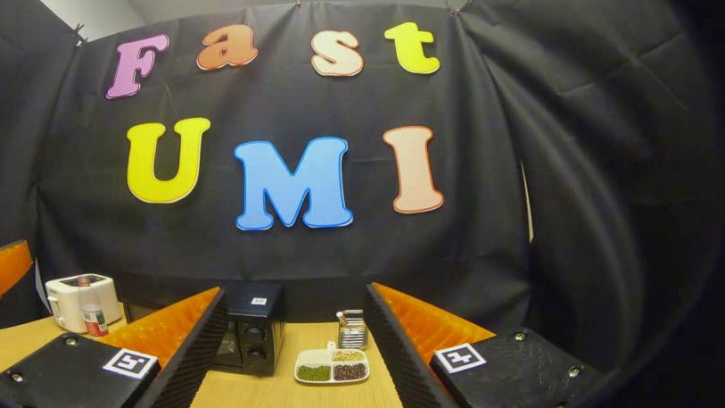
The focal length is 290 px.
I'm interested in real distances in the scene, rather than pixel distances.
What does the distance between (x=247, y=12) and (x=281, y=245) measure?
992mm

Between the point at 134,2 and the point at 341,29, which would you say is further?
the point at 134,2

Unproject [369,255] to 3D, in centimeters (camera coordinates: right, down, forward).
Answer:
(2.5, 17.0, 82.1)

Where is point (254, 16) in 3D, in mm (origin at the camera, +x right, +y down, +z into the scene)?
(-364, -804, 802)

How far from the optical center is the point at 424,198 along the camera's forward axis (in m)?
0.860

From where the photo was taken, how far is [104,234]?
0.675 meters

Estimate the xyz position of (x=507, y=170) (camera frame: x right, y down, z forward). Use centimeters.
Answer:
(51.3, -11.2, 89.7)

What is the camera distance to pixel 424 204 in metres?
0.858

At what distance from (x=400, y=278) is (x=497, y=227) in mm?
369

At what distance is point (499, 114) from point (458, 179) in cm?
32.2

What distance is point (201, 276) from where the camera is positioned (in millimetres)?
740

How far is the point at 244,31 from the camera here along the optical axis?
791 mm

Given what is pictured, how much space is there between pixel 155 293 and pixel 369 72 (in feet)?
3.611

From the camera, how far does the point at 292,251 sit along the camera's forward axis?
30.97 inches

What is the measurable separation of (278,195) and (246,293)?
33.5 cm

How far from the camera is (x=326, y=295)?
797 mm

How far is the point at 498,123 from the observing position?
2.962 ft

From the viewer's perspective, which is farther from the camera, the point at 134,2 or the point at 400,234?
the point at 134,2

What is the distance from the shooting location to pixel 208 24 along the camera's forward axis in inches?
30.29

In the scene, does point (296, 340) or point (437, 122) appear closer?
point (296, 340)

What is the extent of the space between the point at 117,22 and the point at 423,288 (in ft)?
9.527
